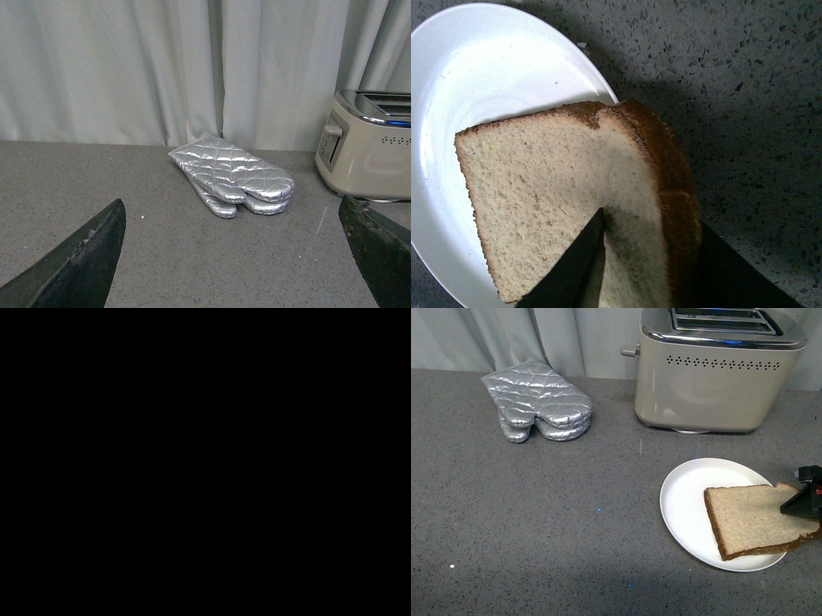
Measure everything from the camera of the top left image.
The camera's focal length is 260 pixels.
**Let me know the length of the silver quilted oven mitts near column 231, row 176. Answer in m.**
0.280 meters

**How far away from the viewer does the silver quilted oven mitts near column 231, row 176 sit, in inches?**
21.4 inches

